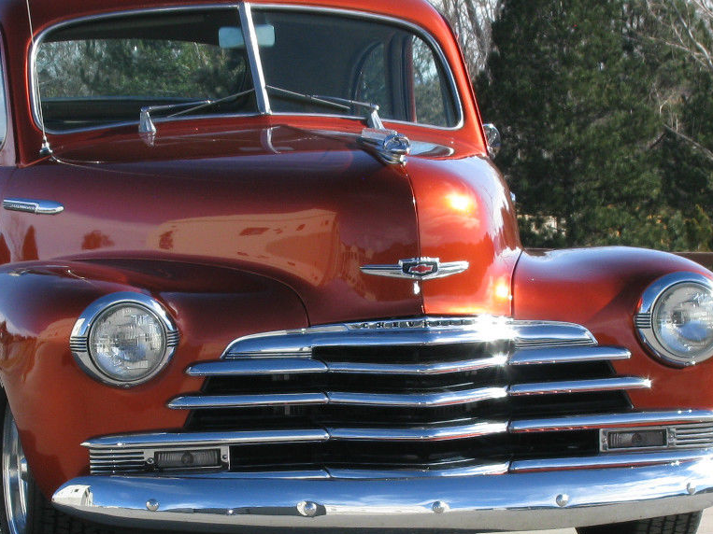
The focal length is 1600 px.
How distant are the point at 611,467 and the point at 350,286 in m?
0.92

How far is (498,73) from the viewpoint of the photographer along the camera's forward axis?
93.5 ft

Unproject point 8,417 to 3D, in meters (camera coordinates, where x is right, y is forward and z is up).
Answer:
(-1.07, 4.88, -0.47)

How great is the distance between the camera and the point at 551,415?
15.5 ft

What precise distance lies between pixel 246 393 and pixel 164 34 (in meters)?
1.81

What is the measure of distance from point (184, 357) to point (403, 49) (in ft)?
7.06

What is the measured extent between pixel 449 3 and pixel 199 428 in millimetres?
33125

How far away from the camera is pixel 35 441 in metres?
4.49

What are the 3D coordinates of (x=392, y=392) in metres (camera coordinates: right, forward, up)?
(0.10, 4.54, -0.36)

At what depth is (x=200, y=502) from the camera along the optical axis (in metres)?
4.31

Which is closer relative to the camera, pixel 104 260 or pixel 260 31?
pixel 104 260

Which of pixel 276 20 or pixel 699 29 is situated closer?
pixel 276 20

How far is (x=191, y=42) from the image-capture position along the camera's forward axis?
5752 mm

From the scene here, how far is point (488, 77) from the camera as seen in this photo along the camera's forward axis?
2895 cm

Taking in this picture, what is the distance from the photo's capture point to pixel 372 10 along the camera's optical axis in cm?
611

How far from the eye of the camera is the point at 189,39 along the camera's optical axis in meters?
5.75

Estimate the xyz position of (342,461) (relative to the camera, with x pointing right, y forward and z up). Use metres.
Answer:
(-0.04, 4.50, -0.55)

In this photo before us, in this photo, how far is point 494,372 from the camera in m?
4.68

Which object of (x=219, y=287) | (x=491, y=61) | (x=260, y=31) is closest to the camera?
(x=219, y=287)

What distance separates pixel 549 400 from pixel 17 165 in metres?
1.98

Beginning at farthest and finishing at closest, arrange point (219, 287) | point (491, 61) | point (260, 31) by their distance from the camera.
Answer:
point (491, 61) > point (260, 31) > point (219, 287)

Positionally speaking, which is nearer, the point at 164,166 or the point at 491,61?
the point at 164,166

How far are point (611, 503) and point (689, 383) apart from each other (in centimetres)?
55
